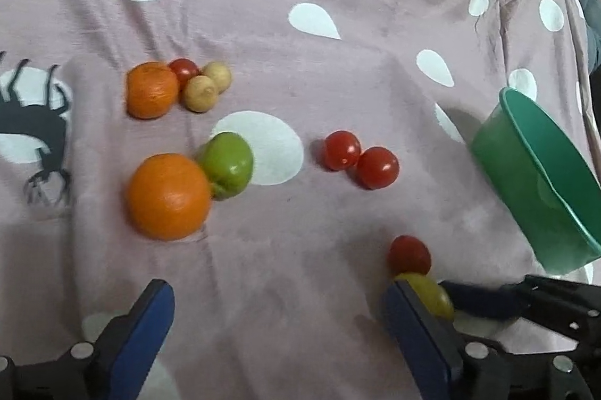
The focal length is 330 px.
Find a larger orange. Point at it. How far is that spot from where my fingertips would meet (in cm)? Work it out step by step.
Where the fingertips would meet: pixel (283, 283), depth ≈ 13.1 cm
Larger orange: pixel (167, 195), depth ≈ 15.1 cm
Ahead = object depth - fingertip depth = 15.1 - 13.1 = 2.0 cm
Right of the fingertips ≈ -5.6 cm
Down from the fingertips ≈ -3.7 cm
Total distance = √(ahead² + right² + down²) = √(2.0² + (-5.6)² + (-3.7)²) = 7.0 cm
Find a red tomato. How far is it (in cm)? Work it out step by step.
Location: (377, 164)
Edges: (378, 146), (378, 188)
Size in pixels = 188 - 146 = 42 px
True size ≈ 3.0 cm
Distance = focal length × true size / size in pixels = 330 × 3.0 / 42 = 23.6 cm
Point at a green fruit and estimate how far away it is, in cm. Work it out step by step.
Location: (226, 159)
Edges: (215, 135), (240, 192)
Size in pixels = √((240 - 215)² + (192 - 135)²) = 62 px
True size ≈ 3.7 cm
Distance = focal length × true size / size in pixels = 330 × 3.7 / 62 = 19.7 cm
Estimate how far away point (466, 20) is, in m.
0.421
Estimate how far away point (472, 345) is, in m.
0.072
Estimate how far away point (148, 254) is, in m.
0.155
